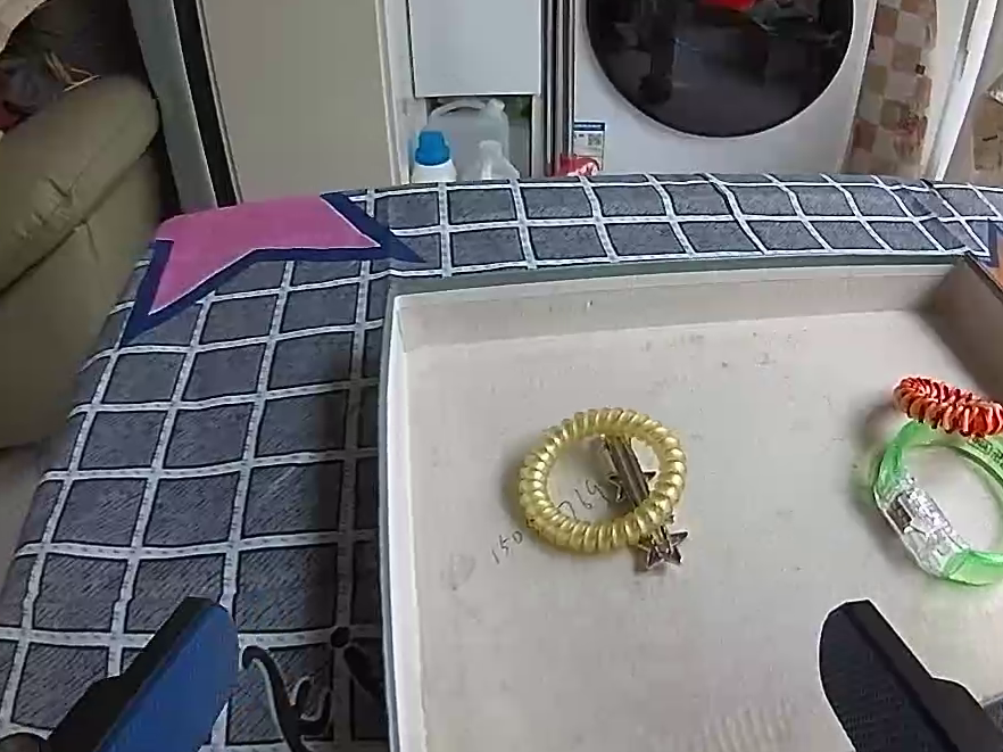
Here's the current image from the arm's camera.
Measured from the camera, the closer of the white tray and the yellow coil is the white tray.
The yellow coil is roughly 5.8 centimeters across.
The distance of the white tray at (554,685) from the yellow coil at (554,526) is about 5.4 centimeters.
